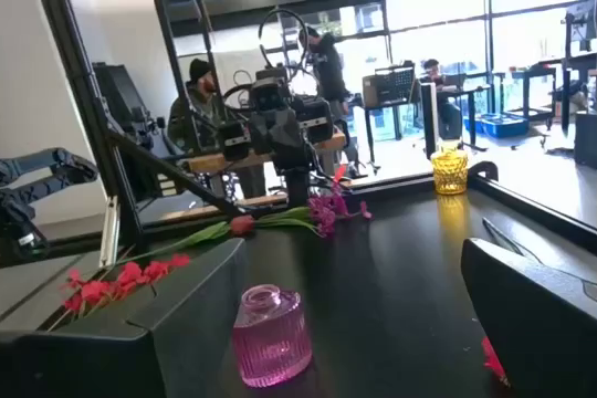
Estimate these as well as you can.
Sideways and up-down adjustment to point the claw at the ribbed pink vase at [270, 336]? Reply in plain English.
Answer:
Move 0.061 m left and 0.165 m down.
Estimate how far from the lens the ribbed pink vase at [270, 336] is. Reply in plain English.
Answer:
It's about 0.309 m away.
